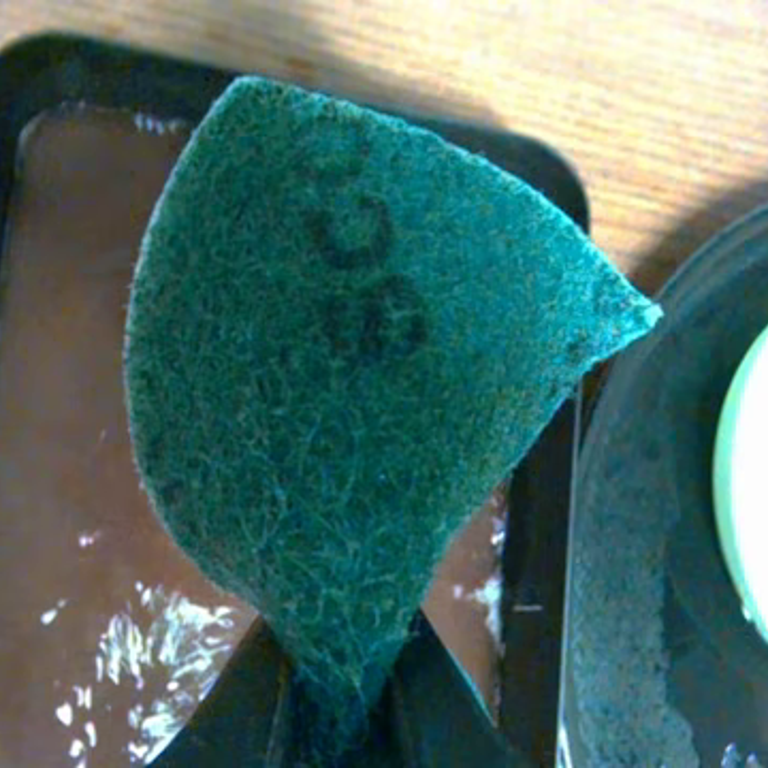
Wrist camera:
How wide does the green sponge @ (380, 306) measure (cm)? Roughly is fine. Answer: About 5 centimetres.
